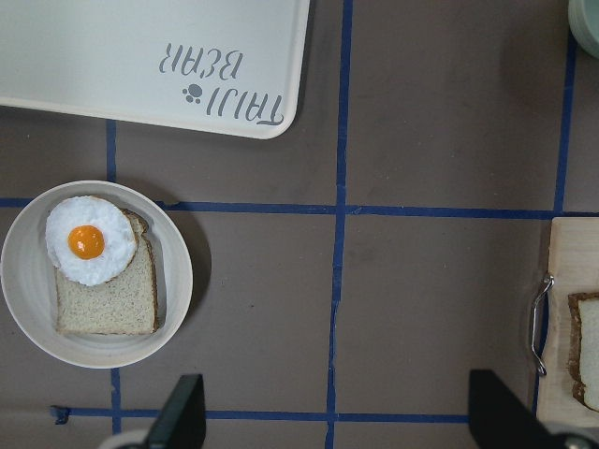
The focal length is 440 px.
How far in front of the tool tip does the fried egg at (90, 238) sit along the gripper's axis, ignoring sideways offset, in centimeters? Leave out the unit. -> 28.0
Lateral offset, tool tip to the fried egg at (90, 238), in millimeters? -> 225 left
